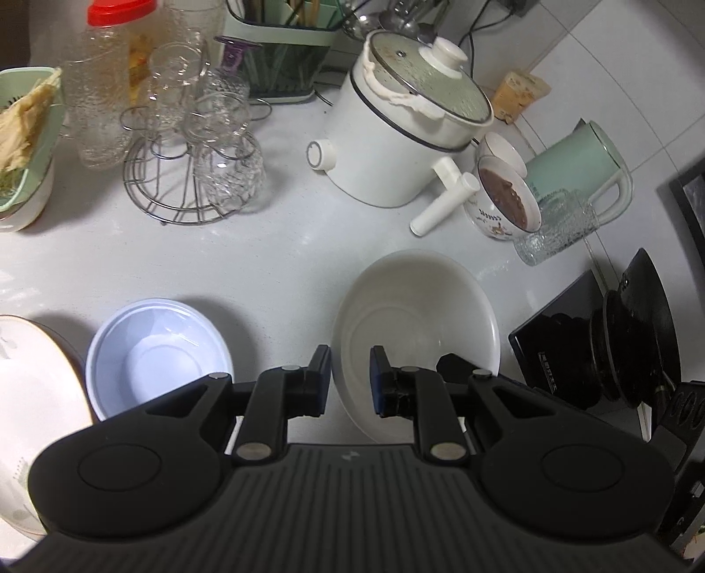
- Identify whichever of the white counter seen at [273, 246] and the mint kettle seen at [581, 172] lies farther from the camera.
1: the white counter
2: the mint kettle
- 2
- Identify whichever of the smaller pale blue bowl seen at [159, 352] and the large white bowl seen at [419, 318] lies farther from the camera.
1: the large white bowl
2: the smaller pale blue bowl
- 2
- Identify whichever of the white electric pot seen at [396, 132] and pixel [568, 169] lies farther from the camera.
1: the white electric pot seen at [396, 132]
2: pixel [568, 169]
- 2
- Identify whichever of pixel [509, 460] and pixel [428, 199] lies farther from the camera.
1: pixel [509, 460]
2: pixel [428, 199]
- 2
- Identify whichever of pixel [627, 231] and pixel [473, 33] lies farther from the camera.
1: pixel [473, 33]
2: pixel [627, 231]
- 2
- Identify whichever of pixel [378, 426] and pixel [246, 448] lies farther from the camera.
1: pixel [246, 448]
2: pixel [378, 426]
- 2
- Any idea how far the white electric pot seen at [396, 132] is from the large white bowl seen at [419, 318]?
1: 20.1 cm
2: 14.0 cm
3: 9.8 cm
4: 28.9 cm
- 1
